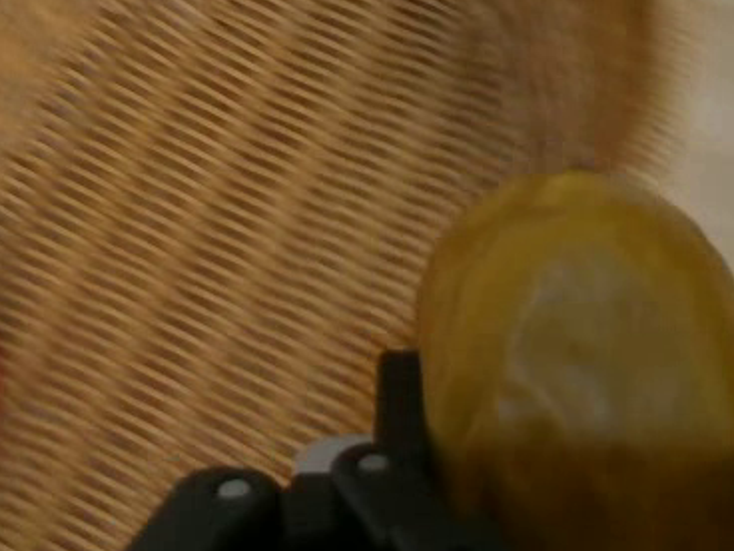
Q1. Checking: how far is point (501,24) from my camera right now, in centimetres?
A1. Roughly 39.3 cm from the viewpoint.

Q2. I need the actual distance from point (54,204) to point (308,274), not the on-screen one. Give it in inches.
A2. About 3.7 in apart.

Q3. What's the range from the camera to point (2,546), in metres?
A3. Estimated at 0.383 m.

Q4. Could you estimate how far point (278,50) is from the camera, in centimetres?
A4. The depth is 41.1 cm.

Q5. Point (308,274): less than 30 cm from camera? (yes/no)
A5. No

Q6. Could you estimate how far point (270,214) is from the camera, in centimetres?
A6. 39.6 cm or so.

